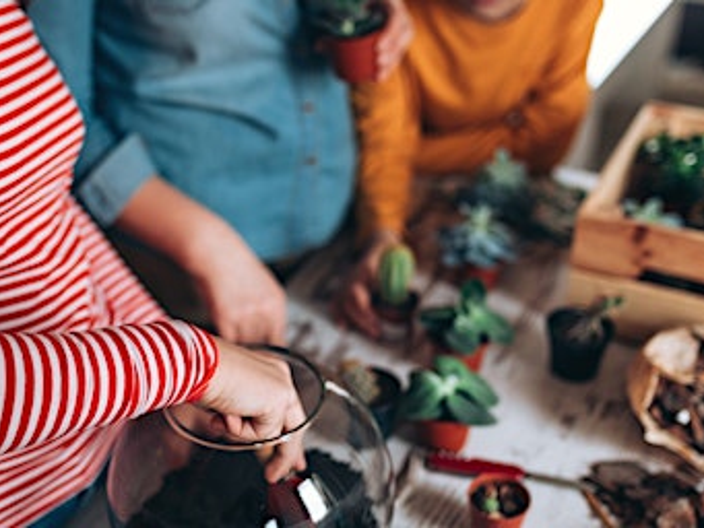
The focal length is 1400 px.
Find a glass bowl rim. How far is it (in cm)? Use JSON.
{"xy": [269, 440], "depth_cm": 103.4}
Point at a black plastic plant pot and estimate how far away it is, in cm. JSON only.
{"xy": [572, 349], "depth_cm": 128.2}
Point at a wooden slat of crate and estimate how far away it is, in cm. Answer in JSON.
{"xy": [665, 308], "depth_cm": 132.5}
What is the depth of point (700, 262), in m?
1.30
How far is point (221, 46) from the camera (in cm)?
132.5
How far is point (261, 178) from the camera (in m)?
1.43
